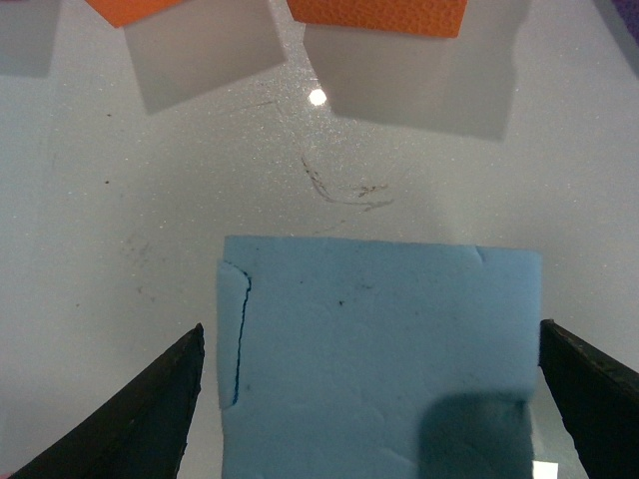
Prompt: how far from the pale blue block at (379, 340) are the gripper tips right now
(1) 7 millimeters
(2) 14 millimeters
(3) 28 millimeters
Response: 3

